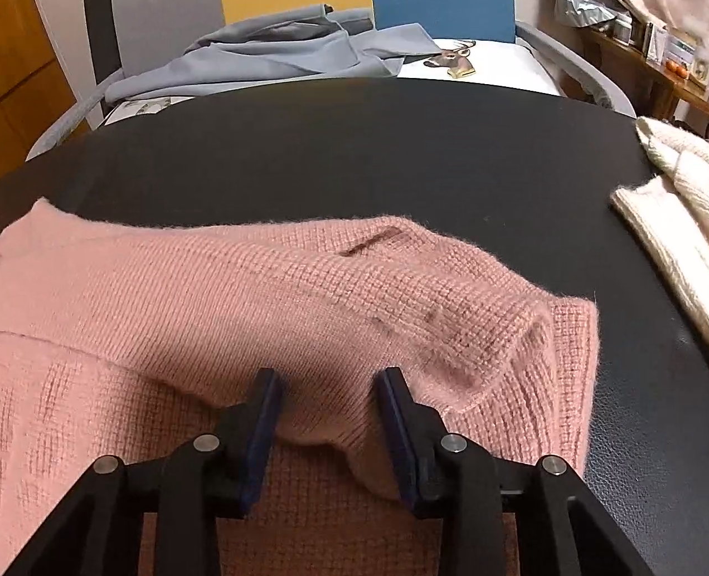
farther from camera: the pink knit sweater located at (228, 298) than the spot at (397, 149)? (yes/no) no
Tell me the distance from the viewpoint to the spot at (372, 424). 111 mm or so.
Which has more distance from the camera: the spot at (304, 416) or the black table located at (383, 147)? The black table located at (383, 147) is farther.
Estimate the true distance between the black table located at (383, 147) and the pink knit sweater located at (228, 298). It comes to 184 mm.
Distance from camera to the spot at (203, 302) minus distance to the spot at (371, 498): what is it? Roughly 27 mm farther from the camera.
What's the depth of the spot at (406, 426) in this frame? Looks like 86 mm.
